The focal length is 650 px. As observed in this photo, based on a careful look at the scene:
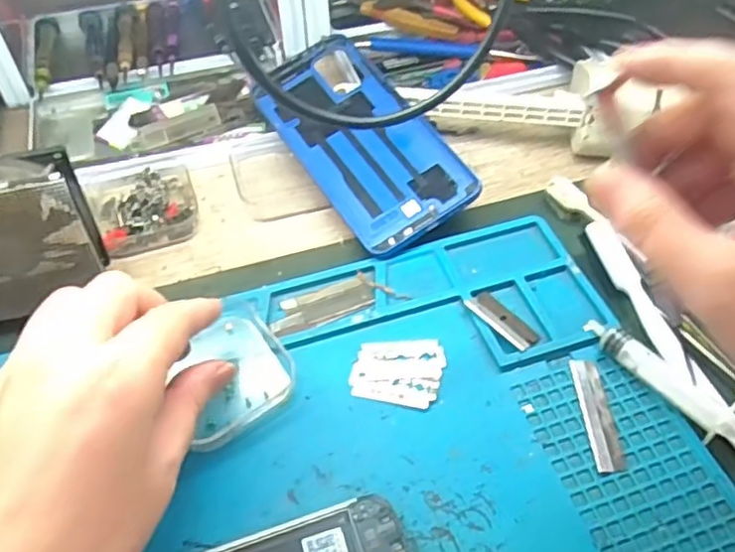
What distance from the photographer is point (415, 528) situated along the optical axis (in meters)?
0.27

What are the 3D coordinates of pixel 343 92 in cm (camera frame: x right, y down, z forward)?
(-1.6, -11.9, 42.1)

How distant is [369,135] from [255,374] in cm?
17.0

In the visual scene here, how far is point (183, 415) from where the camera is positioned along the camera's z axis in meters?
0.25

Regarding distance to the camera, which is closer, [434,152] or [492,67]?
[434,152]

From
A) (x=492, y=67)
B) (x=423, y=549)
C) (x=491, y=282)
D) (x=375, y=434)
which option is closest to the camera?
(x=423, y=549)

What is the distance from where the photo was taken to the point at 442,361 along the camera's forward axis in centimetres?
32.3

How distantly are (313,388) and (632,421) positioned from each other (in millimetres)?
151

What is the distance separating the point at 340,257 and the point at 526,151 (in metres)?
0.16

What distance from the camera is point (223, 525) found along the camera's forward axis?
0.27 m

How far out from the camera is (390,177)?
0.39 m

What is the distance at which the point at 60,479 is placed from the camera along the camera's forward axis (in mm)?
198

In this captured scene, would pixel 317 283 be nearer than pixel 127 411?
No

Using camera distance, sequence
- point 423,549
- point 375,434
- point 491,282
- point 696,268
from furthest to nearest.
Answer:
point 491,282, point 375,434, point 423,549, point 696,268

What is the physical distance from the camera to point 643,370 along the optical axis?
31.1 cm

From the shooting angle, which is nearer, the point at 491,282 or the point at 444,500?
the point at 444,500

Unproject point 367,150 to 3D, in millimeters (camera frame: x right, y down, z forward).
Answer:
(0, -77, 398)

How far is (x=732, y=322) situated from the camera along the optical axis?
20.2 cm

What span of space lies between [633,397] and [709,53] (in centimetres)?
16.5

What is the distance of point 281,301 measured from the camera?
1.141ft

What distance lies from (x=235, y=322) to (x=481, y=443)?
0.443 feet

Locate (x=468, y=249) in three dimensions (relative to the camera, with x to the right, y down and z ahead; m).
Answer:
(0.058, -0.015, 0.371)
